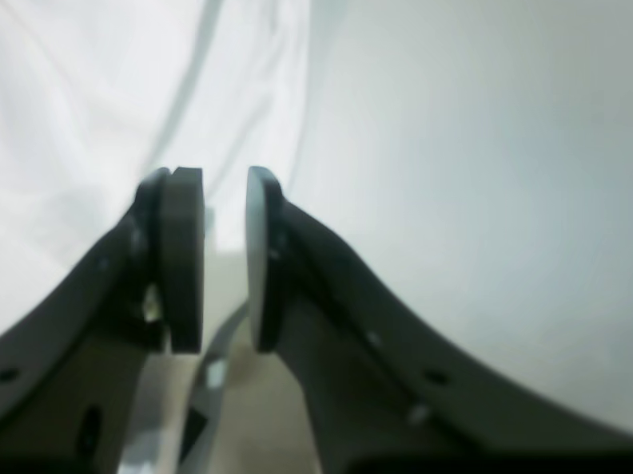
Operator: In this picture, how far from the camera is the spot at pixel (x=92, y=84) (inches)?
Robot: about 6.3 inches
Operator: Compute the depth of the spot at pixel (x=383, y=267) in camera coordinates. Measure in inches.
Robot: about 7.1 inches
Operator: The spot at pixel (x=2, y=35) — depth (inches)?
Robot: about 6.1 inches
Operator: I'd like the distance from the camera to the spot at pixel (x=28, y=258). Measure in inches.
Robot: about 6.3 inches
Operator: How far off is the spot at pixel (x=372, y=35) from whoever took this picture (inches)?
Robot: about 7.1 inches
